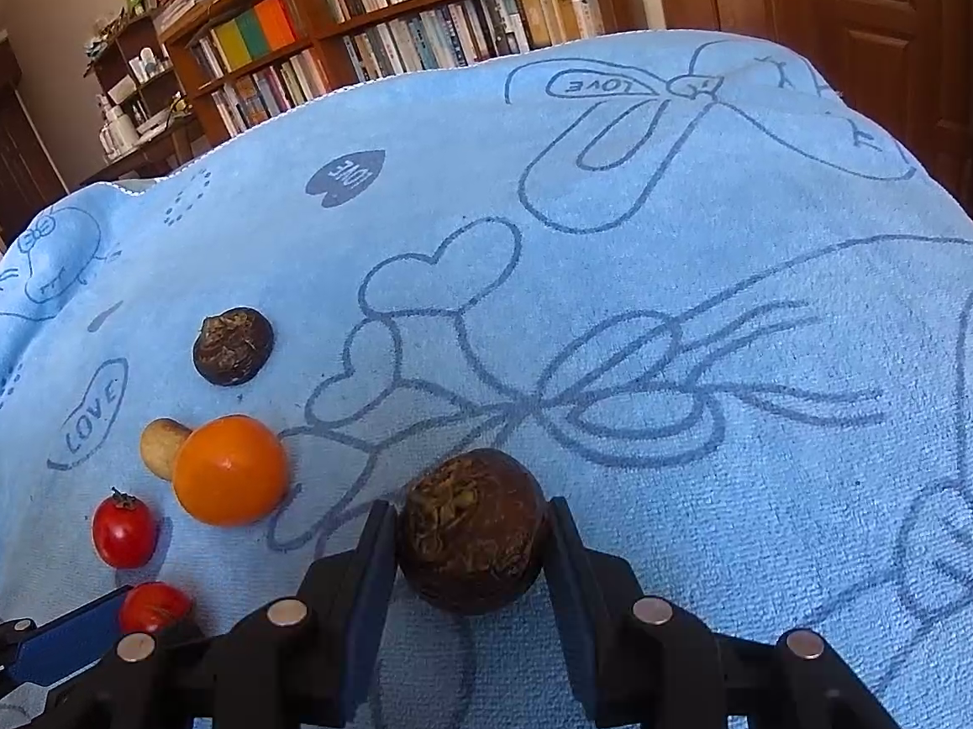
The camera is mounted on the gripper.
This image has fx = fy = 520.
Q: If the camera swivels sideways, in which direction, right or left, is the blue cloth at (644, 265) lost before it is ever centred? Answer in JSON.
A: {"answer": "left"}
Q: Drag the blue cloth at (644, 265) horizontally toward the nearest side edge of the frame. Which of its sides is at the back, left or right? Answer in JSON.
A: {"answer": "left"}
